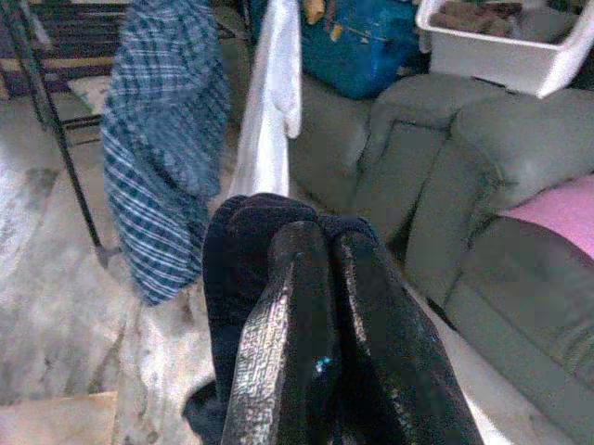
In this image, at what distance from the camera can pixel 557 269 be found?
2.251 feet

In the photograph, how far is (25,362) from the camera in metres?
0.788

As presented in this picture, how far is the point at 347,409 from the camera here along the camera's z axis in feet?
0.199

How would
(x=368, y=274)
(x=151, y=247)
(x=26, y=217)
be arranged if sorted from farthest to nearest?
(x=26, y=217)
(x=151, y=247)
(x=368, y=274)

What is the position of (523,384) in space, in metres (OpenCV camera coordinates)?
(0.499, 0.366, 0.844)

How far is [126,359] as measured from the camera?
0.820m

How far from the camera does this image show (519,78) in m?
0.882

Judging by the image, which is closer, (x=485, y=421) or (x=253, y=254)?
(x=253, y=254)

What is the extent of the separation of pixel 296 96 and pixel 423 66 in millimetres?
547

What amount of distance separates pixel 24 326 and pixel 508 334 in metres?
1.075

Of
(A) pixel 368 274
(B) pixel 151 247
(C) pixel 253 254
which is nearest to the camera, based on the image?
(A) pixel 368 274

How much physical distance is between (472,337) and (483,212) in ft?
1.072

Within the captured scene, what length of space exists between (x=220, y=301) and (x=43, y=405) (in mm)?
851

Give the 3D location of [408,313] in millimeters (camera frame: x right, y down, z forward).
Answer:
(18, 16, 64)

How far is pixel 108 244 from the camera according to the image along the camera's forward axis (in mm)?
1021

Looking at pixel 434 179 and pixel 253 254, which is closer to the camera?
pixel 253 254

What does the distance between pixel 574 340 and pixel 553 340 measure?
4.1cm

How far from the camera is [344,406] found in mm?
61

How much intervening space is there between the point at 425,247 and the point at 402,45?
520mm

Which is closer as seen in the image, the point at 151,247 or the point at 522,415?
the point at 151,247

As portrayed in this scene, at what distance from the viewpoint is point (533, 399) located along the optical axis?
0.839 metres

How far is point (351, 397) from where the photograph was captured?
60mm

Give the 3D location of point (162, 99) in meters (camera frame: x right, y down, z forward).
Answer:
(-0.172, -0.152, 0.468)
